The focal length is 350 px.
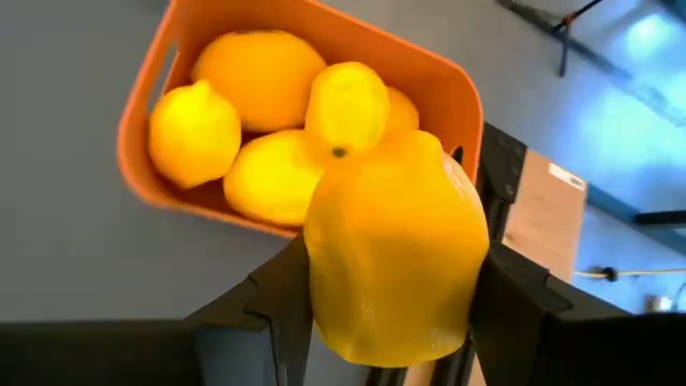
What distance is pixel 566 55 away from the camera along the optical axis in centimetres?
166.1

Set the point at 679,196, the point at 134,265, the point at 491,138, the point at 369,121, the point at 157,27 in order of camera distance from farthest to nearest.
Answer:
1. the point at 679,196
2. the point at 491,138
3. the point at 157,27
4. the point at 134,265
5. the point at 369,121

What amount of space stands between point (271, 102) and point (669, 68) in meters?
2.604

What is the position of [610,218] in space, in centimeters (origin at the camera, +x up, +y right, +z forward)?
(-11.7, 121.9, 156.8)

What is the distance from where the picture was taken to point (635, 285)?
153.5 centimetres

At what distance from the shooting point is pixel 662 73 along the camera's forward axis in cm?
189.4

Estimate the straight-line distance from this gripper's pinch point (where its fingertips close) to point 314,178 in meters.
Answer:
0.114

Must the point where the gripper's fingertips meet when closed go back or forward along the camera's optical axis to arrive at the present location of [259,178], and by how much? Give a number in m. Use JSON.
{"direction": "forward", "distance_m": 0.098}

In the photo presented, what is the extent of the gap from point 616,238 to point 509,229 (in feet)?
5.420

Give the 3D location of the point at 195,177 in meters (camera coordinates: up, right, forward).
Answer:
(0.008, -0.082, 0.193)

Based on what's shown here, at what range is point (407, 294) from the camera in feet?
0.276

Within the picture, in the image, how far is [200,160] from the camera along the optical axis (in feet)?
0.630

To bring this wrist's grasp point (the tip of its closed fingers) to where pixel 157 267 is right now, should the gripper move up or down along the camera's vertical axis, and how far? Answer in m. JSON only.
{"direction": "down", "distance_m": 0.033}

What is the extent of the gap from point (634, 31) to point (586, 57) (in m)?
0.453

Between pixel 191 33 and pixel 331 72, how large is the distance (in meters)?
0.092

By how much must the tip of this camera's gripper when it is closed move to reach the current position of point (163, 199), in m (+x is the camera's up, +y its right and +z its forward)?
(0.015, -0.103, 0.069)

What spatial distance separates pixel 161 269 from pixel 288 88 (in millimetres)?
151

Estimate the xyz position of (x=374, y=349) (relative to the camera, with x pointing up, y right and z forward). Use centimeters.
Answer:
(-4.0, 0.8, 8.8)

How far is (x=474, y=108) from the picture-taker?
24.5 cm

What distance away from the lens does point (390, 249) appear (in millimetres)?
82

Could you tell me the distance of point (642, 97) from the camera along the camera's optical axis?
1.804 meters

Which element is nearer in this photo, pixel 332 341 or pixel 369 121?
pixel 332 341

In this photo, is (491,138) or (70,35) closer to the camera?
(70,35)

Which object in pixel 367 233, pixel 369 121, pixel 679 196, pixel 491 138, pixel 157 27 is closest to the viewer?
pixel 367 233

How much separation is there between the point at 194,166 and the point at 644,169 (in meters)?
2.179

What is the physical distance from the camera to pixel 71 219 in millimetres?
226

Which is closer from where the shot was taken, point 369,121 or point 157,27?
point 369,121
